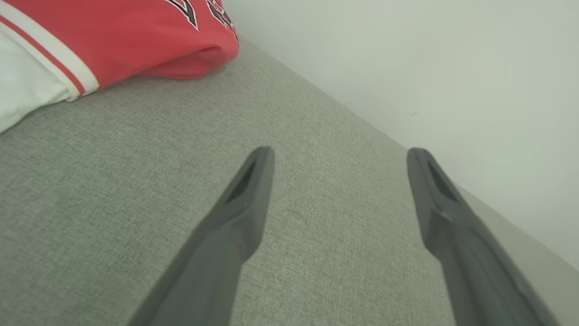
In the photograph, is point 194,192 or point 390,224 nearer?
point 194,192

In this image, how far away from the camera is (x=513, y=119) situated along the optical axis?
0.617 meters

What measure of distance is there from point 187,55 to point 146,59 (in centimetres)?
3.3

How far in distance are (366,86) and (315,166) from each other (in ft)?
1.209

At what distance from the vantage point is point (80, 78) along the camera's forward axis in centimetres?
22.8

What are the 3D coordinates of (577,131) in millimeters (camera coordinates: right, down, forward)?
(589, -64, 606)

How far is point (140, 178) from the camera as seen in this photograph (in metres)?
0.223

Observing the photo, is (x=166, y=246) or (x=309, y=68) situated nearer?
(x=166, y=246)

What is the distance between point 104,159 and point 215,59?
0.398 ft

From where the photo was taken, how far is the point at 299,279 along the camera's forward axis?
0.764ft

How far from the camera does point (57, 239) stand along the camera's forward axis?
18.2 centimetres

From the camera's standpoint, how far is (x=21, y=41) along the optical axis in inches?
8.53

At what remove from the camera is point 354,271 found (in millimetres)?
261

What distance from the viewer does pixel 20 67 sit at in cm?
21.2

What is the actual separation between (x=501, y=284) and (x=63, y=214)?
207 mm

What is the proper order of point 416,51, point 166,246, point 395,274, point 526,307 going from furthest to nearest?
point 416,51
point 395,274
point 166,246
point 526,307

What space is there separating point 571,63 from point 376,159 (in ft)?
1.529

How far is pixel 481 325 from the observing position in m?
0.061

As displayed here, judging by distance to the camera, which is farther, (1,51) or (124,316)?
(1,51)

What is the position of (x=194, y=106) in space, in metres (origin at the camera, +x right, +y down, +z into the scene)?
(-0.079, -0.048, 0.287)

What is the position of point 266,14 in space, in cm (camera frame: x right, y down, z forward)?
(-4.2, -26.7, 58.7)

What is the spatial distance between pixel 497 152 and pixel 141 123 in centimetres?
68.9

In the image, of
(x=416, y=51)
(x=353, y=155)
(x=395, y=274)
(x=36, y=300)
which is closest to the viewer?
(x=36, y=300)
